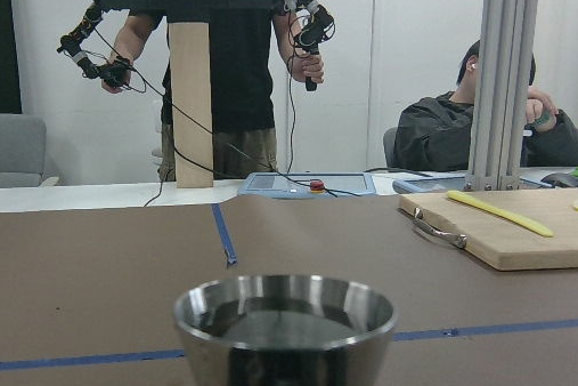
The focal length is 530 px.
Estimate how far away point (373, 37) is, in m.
2.626
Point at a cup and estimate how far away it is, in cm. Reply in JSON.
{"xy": [283, 374], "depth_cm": 16.9}
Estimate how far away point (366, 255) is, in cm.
51.9
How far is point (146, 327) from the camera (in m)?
0.380
